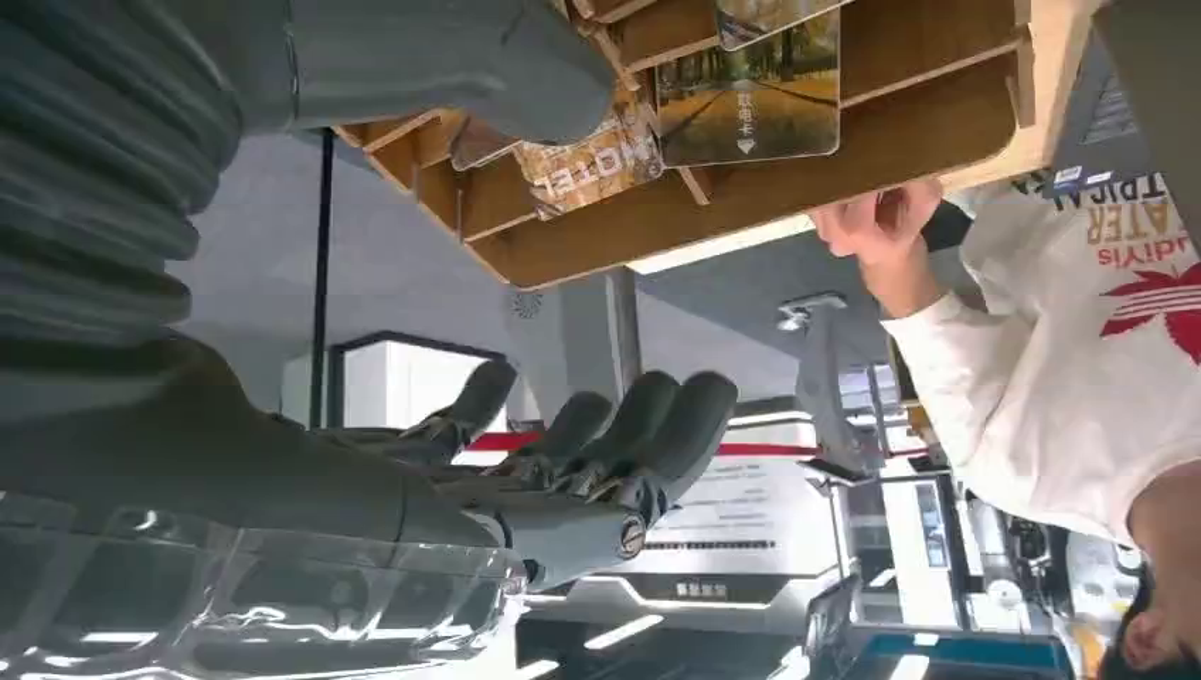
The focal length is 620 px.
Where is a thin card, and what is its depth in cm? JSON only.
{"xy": [748, 99], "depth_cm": 19.7}
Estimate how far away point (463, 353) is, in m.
3.023
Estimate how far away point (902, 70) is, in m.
0.186
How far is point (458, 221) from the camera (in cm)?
26.3
